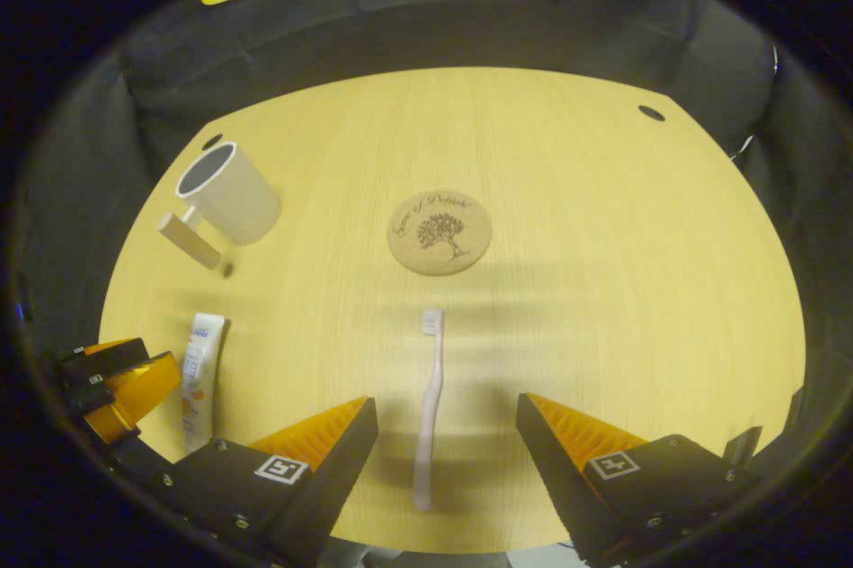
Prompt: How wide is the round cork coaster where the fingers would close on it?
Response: 0.097 m

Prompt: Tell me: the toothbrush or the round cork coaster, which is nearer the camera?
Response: the toothbrush

